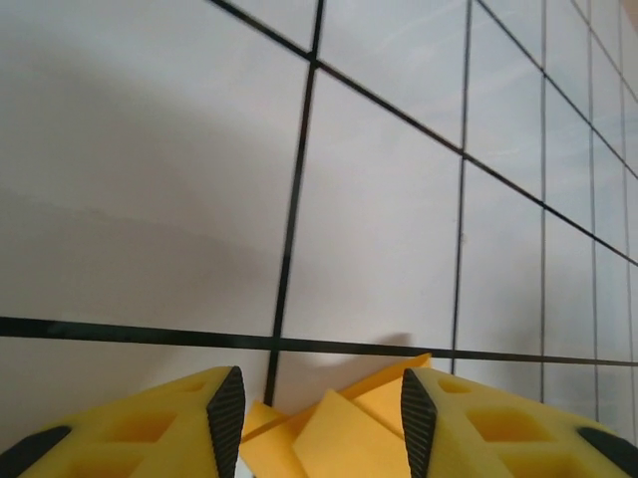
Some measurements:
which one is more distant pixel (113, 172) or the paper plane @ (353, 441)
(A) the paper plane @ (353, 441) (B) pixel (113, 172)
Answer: (A)
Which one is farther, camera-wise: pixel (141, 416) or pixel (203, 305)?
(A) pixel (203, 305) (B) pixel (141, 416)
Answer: (A)
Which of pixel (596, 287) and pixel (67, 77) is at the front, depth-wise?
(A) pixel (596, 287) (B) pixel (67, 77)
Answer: (B)
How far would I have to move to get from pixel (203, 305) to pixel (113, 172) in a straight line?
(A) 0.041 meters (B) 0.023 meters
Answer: (A)
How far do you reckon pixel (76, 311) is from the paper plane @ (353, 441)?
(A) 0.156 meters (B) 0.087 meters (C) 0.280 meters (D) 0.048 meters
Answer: (B)
